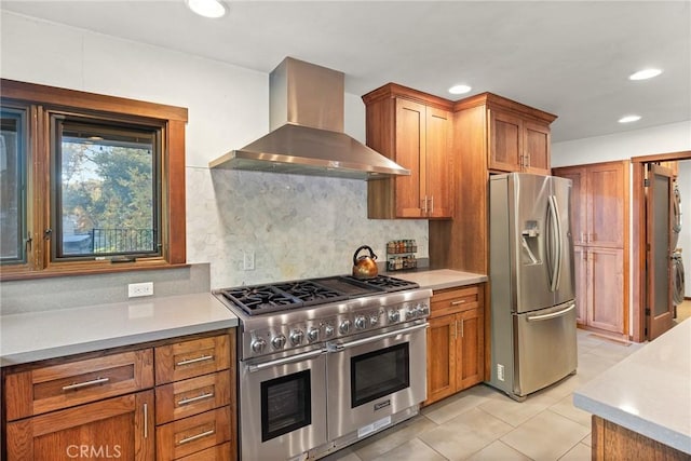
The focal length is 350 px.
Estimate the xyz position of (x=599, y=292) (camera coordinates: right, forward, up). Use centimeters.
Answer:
(307, 417, -74)

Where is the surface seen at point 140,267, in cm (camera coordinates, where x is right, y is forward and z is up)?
(-120, 203, -22)

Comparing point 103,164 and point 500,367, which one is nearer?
point 103,164

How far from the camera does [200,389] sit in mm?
1646

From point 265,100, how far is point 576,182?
3965mm

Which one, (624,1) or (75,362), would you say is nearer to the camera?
(75,362)

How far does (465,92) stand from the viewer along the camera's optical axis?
280 cm

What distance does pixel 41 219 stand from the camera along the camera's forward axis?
1.82 m

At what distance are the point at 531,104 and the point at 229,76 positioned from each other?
100 inches

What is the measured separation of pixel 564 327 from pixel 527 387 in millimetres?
650

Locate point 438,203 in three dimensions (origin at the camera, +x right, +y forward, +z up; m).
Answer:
(0.81, 2.98, 0.23)

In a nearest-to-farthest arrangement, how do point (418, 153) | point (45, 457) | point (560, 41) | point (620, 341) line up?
1. point (45, 457)
2. point (560, 41)
3. point (418, 153)
4. point (620, 341)

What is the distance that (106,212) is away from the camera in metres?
2.02

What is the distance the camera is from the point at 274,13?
1735mm

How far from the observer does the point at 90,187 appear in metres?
1.98

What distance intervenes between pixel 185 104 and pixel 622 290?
4.81 metres

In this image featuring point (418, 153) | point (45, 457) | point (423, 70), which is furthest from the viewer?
point (418, 153)

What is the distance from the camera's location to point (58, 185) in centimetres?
189

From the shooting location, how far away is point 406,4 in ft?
5.49

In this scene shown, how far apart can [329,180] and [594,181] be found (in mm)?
3472

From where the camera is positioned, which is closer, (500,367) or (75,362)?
(75,362)

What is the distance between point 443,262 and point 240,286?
6.02ft

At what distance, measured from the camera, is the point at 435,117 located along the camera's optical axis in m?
2.94
